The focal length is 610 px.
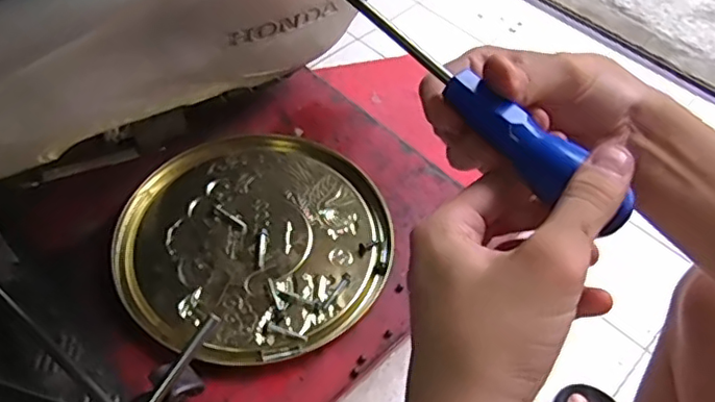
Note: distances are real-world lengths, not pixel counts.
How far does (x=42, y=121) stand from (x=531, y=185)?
0.260 meters

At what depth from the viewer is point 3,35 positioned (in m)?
0.307

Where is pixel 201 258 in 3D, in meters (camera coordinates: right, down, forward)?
(-0.149, 0.055, 0.582)

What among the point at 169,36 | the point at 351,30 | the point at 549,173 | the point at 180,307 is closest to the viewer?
the point at 549,173

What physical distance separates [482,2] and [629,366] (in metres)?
0.876

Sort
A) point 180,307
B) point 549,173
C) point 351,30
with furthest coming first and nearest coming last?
point 351,30 > point 180,307 > point 549,173

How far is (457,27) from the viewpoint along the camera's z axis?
137.4 centimetres

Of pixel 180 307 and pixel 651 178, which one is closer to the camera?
pixel 651 178

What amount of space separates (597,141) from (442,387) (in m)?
0.178

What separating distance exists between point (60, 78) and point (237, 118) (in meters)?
0.377

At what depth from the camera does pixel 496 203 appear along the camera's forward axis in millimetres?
265

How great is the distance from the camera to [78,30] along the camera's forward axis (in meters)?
0.326

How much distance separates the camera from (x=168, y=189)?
0.632m

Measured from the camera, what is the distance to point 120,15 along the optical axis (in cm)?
33.3

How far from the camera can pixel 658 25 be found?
1493 mm

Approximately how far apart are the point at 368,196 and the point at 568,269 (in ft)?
1.463

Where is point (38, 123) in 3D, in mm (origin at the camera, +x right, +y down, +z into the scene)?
(-175, -42, 333)

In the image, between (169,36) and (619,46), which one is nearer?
(169,36)

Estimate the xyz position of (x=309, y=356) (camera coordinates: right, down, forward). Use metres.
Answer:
(-0.042, 0.135, 0.527)

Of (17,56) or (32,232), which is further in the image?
(32,232)

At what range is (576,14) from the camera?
1.472m

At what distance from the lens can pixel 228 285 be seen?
565mm

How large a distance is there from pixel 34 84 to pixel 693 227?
14.12 inches
